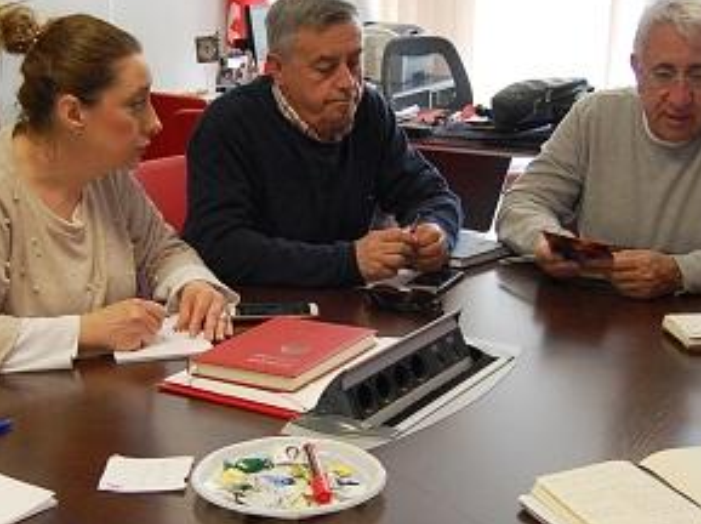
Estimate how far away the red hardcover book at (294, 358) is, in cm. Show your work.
Edge pixels: (191, 370), (375, 332)
True size parallel to the image plane ≈ 29.6 cm
Apparent size = √((375 − 191)² + (370 − 332)²) = 188 px
Focal length ≈ 1150 px
Depth = focal length × true size / apparent size = 1150 × 29.6 / 188 = 181.1 cm
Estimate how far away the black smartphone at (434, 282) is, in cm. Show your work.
Edge pixels: (403, 287), (465, 276)
True size parallel to the image plane ≈ 13.1 cm
Apparent size = √((465 − 403)² + (287 − 276)²) = 63 px
Depth = focal length × true size / apparent size = 1150 × 13.1 / 63 = 239.1 cm
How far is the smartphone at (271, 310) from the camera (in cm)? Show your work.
Edge pixels: (234, 312), (319, 309)
True size parallel to the image plane ≈ 15.8 cm
Apparent size = √((319 − 234)² + (312 − 309)²) = 85 px
Depth = focal length × true size / apparent size = 1150 × 15.8 / 85 = 213.8 cm
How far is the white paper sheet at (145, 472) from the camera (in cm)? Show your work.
Edge pixels: (101, 473), (189, 475)
True size parallel to the image plane ≈ 11.0 cm
Apparent size = √((189 − 101)² + (475 − 473)²) = 88 px
Depth = focal length × true size / apparent size = 1150 × 11.0 / 88 = 143.8 cm
